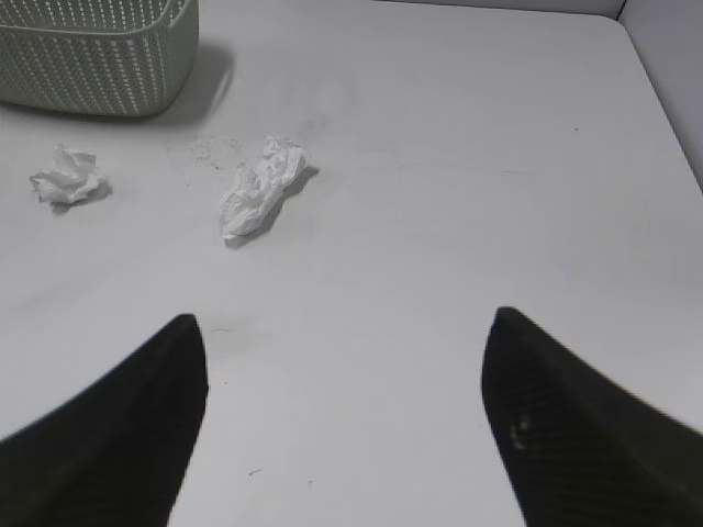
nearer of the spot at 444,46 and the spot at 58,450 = The spot at 58,450
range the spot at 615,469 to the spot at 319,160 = 40.3 cm
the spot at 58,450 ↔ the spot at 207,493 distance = 23.7 cm
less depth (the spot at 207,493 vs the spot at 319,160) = The spot at 207,493
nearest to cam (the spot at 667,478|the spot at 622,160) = The spot at 667,478
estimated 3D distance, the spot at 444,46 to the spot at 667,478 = 56.8 cm
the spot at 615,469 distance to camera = 6.9 cm
